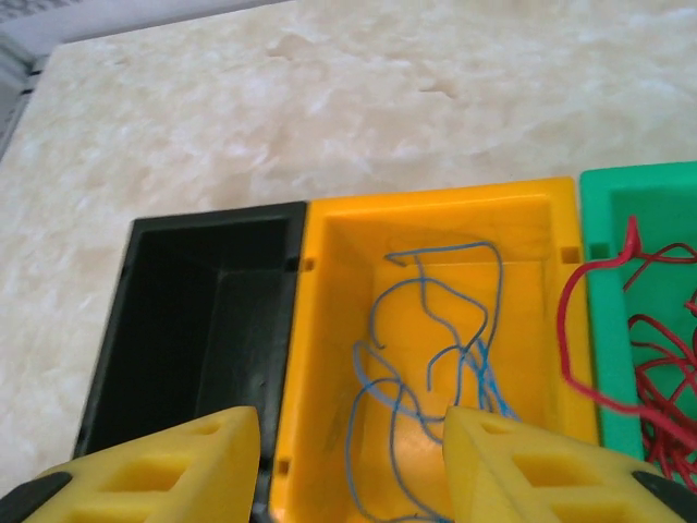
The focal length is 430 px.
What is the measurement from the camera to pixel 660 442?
178 mm

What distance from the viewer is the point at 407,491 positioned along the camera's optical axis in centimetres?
22.5

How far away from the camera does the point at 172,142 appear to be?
0.393 m

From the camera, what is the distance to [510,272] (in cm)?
24.3

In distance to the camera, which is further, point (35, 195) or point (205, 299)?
point (35, 195)

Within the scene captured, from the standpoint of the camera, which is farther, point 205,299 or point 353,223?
point 205,299

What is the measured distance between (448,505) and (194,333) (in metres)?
0.189

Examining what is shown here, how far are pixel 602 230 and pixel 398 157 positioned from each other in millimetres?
163

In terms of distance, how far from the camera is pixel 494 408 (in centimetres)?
22.3

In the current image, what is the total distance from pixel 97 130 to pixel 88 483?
0.477 metres

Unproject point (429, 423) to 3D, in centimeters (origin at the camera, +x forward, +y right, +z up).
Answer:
(23.3, 4.4, -8.6)

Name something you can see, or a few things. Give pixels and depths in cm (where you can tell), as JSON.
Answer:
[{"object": "black bin", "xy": [174, 328], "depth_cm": 27.5}, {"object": "green bin", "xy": [643, 171], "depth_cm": 16.2}, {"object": "red wires", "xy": [649, 411]}, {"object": "yellow bin", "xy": [436, 196], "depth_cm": 19.2}, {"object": "blue wires", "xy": [481, 369]}]

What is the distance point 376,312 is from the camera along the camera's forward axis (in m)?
0.264

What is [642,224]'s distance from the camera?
0.594ft

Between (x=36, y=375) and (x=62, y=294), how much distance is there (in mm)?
71

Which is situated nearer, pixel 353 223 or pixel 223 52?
pixel 353 223

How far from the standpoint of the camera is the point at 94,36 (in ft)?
1.697

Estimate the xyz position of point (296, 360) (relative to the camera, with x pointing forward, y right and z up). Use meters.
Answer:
(0.190, -0.023, -0.042)
